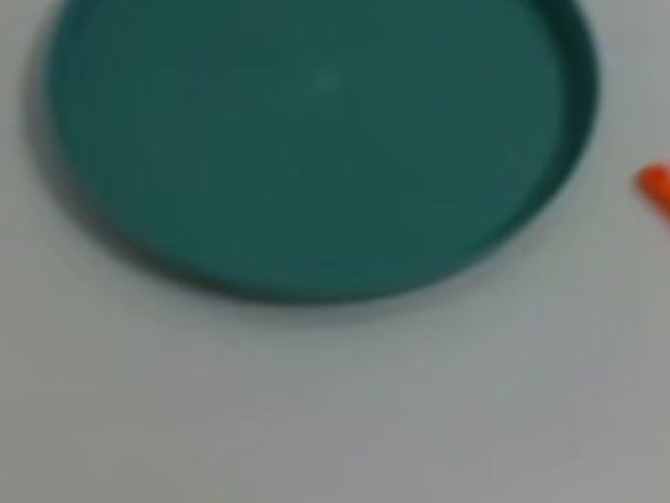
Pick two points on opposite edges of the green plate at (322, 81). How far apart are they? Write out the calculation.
Physical size: about 22.6 cm
Edges: (46, 90), (596, 90)
Size in the image = 596 - 46 = 550 px
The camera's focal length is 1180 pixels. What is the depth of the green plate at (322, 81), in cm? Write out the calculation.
Distance = focal length * physical size / size in the image = 1180 * 22.6 / 550 = 48.5 cm
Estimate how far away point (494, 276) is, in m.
0.45
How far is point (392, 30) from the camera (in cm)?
52.6
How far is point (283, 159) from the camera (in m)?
0.48
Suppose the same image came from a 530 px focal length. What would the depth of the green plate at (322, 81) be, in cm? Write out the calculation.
Distance = focal length * physical size / size in the image = 530 * 22.6 / 550 = 21.8 cm
